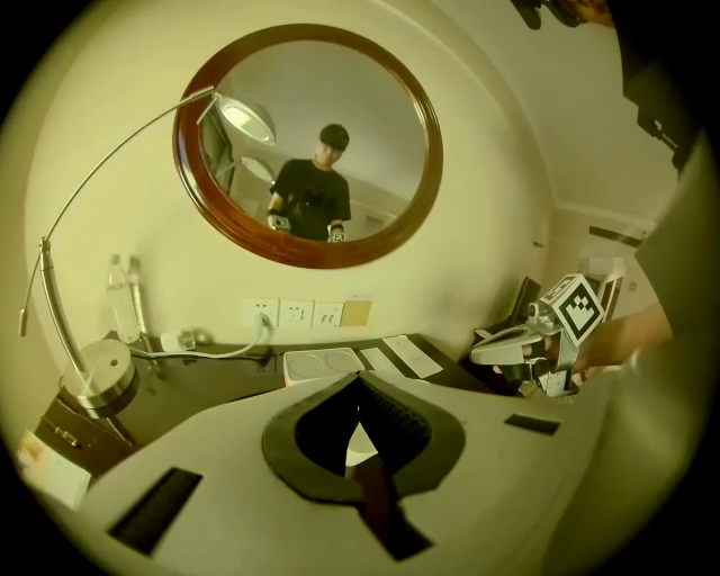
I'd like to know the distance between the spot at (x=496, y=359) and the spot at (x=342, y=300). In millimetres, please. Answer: It comes to 417 millimetres.
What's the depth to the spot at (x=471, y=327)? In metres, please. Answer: Its depth is about 1.036 metres.
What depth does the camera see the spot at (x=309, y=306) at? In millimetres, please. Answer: Approximately 473 millimetres.
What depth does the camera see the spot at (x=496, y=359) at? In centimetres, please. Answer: Close to 17.1 centimetres.
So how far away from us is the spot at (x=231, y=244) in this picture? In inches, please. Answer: I'd say 13.6 inches.
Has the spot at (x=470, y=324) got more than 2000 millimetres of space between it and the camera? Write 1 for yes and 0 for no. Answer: 0
